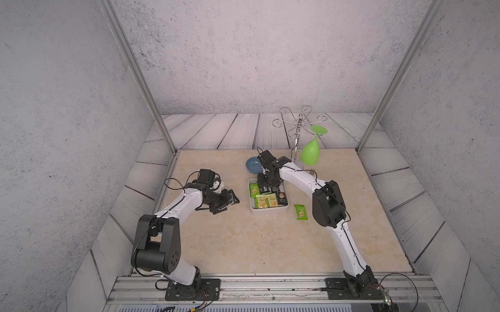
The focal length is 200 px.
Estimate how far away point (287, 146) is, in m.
1.262
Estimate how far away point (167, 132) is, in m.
1.165
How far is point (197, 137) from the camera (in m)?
1.210
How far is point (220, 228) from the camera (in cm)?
91.5
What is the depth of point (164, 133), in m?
1.146
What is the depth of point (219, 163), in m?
1.180
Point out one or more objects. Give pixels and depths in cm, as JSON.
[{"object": "white plastic storage box", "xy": [283, 209], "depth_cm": 95.5}, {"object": "green plastic wine glass", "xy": [310, 156], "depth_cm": 90.5}, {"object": "pale yellow cookie packet", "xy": [271, 199], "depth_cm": 97.1}, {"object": "yellow-green cookie packet", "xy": [262, 203], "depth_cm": 95.9}, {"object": "green cookie packet in box", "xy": [254, 188], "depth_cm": 101.1}]
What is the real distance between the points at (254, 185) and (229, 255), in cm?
35.3
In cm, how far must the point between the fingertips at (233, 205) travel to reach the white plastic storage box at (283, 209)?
24.8
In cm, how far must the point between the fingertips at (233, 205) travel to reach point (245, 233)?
14.0
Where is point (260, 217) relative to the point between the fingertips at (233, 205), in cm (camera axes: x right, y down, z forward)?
12.7, 6.6, 5.2
